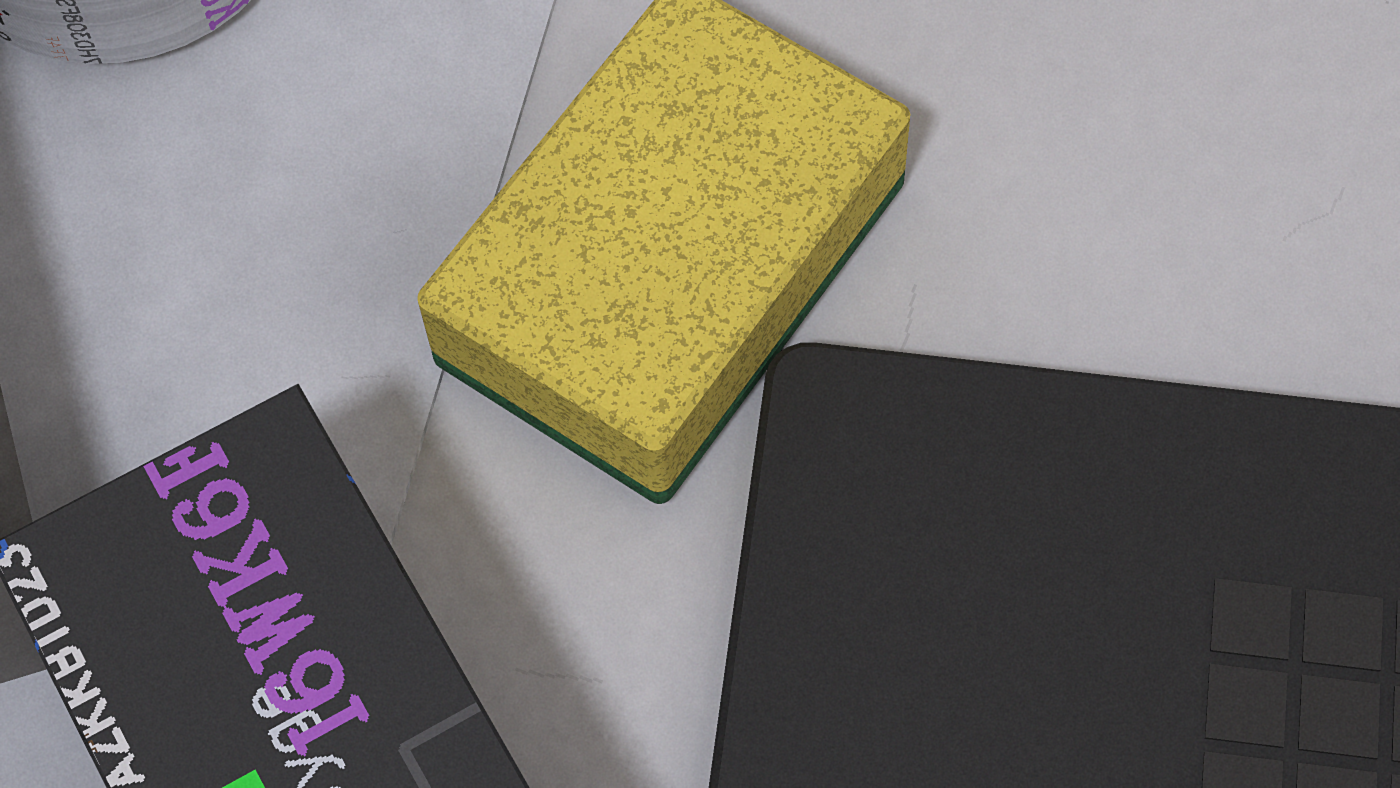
measured depth of pixel (843, 573):
574 mm
pixel (1218, 524) depth value:
577 mm
distance camera to the sponge at (666, 239):
581 mm
the sponge at (666, 239) / pixel (843, 573) distance:
81 mm
pixel (1274, 616) depth:
567 mm
pixel (95, 593) distance from lens:
513 mm
viewer distance to pixel (1050, 691):
562 mm
